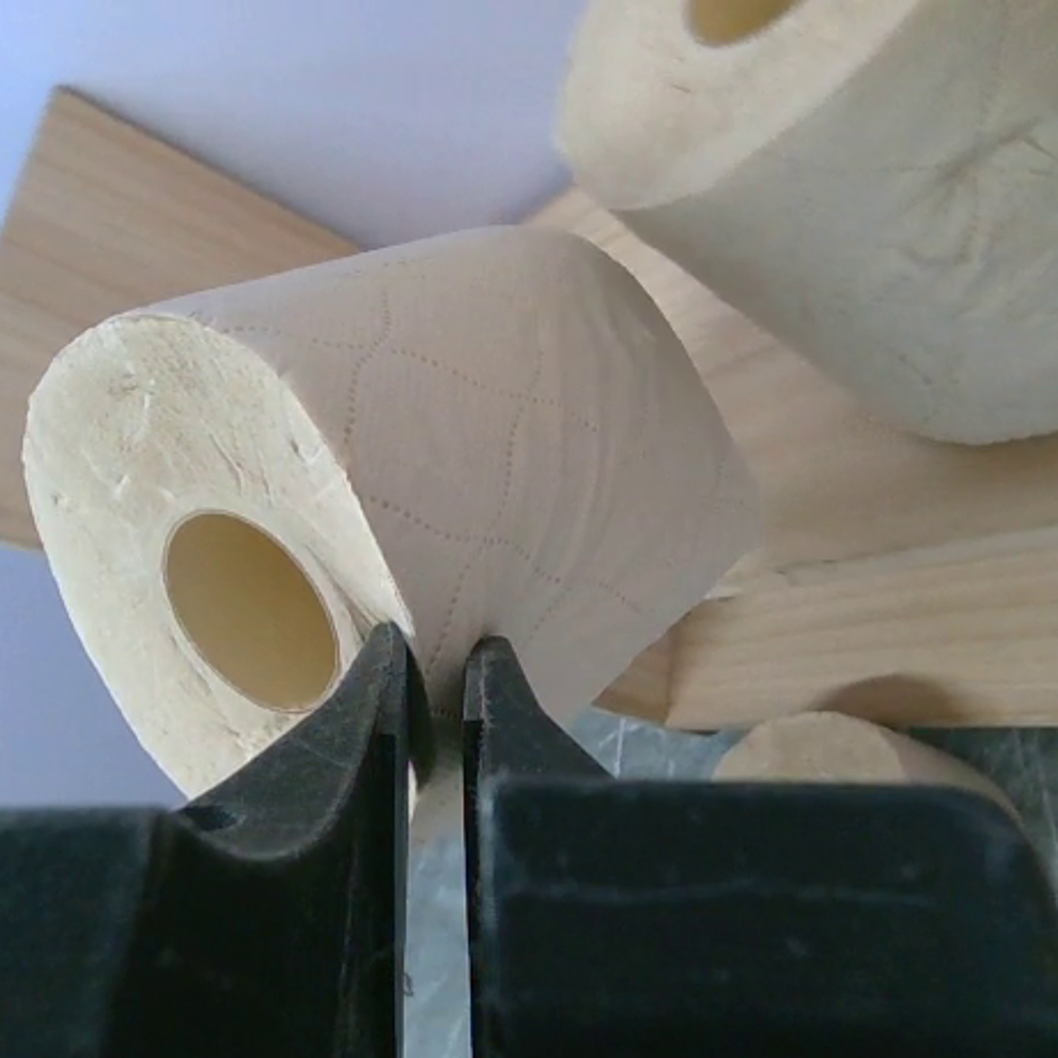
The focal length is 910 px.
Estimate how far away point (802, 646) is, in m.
0.486
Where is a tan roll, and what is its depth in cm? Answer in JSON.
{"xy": [820, 747], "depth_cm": 41.3}
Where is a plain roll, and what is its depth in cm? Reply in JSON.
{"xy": [457, 437], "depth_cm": 14.1}
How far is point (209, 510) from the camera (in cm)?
15.4
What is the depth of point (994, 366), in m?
0.181
